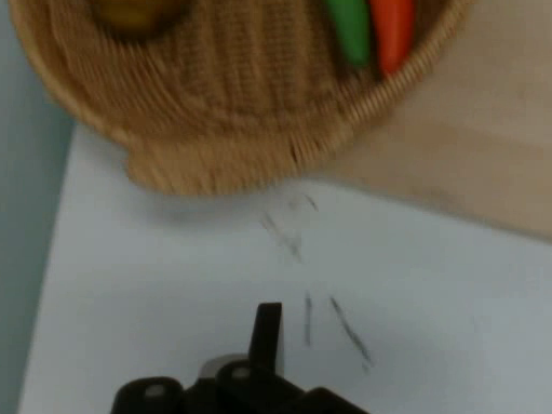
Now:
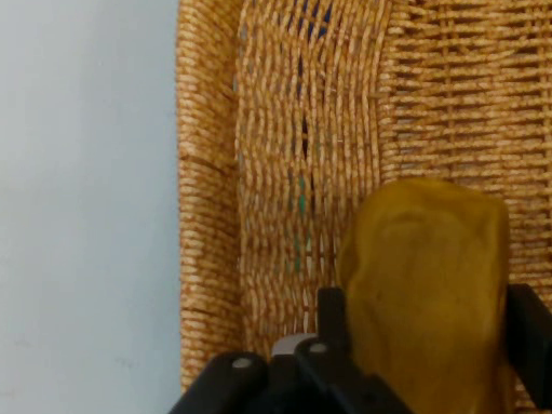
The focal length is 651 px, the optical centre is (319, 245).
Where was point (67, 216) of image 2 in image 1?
out of view
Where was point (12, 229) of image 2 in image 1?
out of view
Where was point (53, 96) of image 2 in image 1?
out of view
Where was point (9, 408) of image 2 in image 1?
out of view
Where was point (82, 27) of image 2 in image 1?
out of view
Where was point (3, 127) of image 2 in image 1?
out of view
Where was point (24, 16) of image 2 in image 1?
out of view
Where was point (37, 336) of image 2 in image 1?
out of view
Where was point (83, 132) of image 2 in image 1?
out of view
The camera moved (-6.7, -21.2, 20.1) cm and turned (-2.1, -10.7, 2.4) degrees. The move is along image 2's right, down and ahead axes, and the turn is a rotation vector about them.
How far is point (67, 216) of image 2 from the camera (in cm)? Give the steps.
Same point in image 1: out of view, so can't triangulate
Estimated depth ~ 32.5 cm
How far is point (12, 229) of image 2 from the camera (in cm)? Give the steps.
Same point in image 1: out of view, so can't triangulate
Estimated depth ~ 32.9 cm
